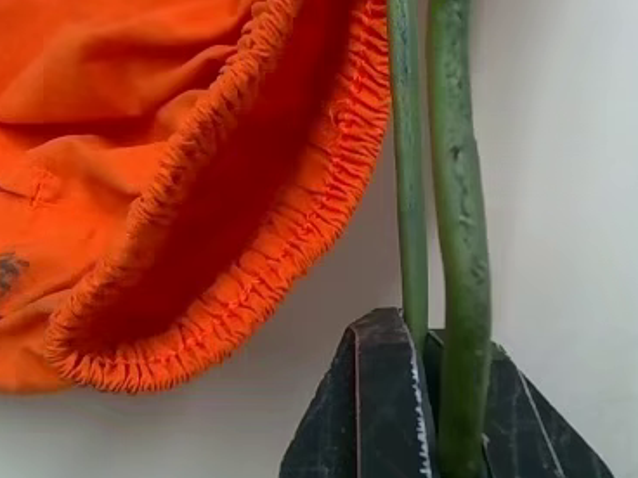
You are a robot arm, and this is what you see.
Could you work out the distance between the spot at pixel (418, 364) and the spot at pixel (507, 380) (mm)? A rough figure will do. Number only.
10
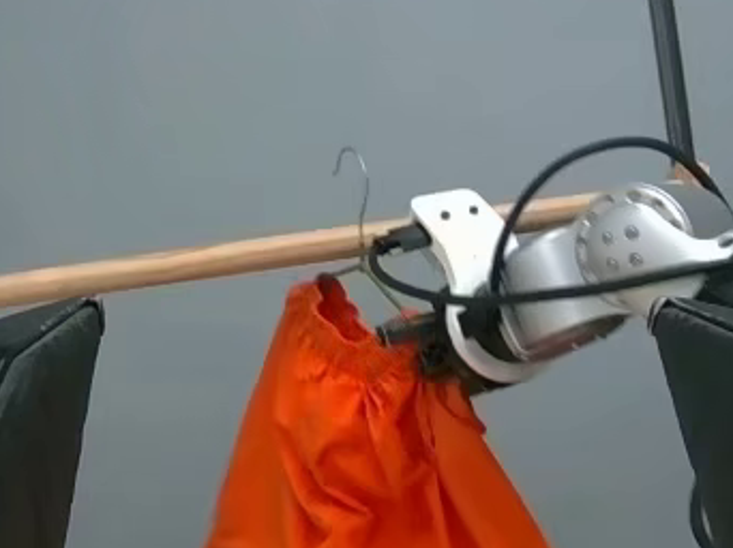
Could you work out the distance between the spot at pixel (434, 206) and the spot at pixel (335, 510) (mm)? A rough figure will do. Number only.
205
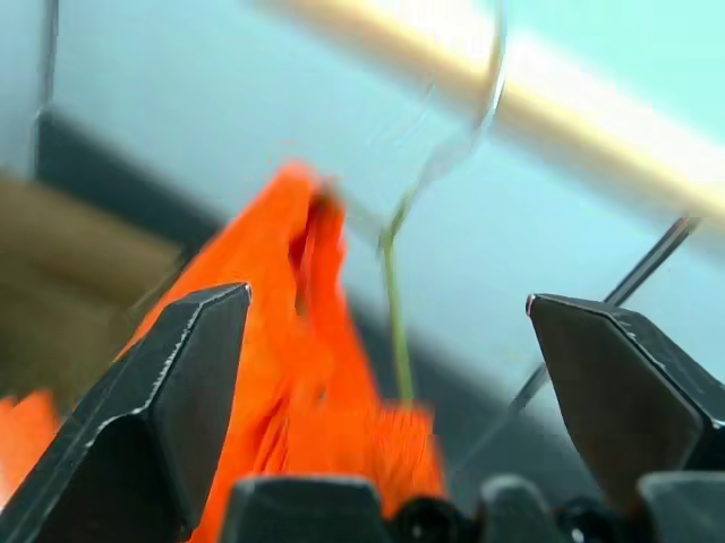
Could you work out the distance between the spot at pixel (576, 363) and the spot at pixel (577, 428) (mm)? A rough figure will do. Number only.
12
